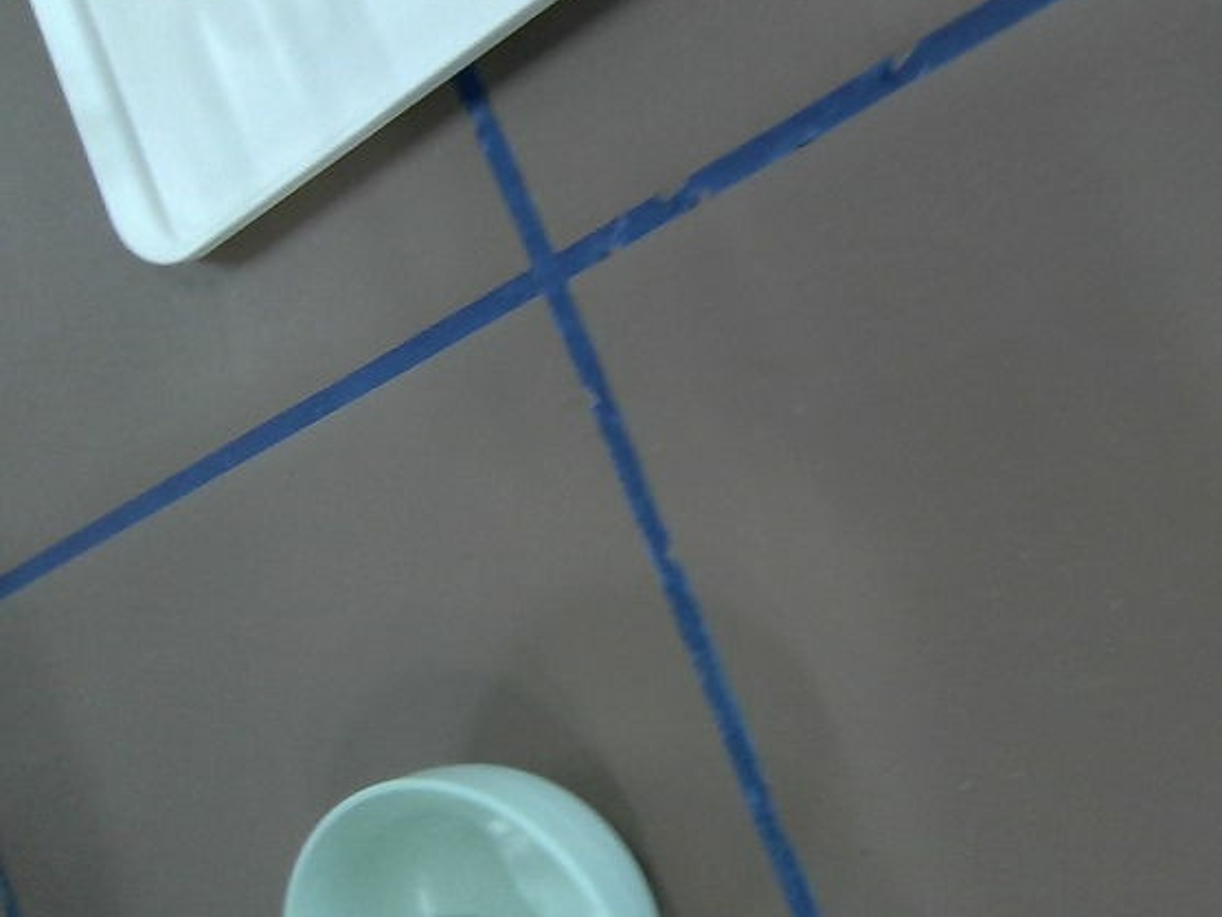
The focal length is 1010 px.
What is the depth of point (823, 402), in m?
0.31
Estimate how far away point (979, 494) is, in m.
0.30
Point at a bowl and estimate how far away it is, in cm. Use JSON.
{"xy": [470, 854], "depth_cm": 36.8}
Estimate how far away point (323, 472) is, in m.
0.39
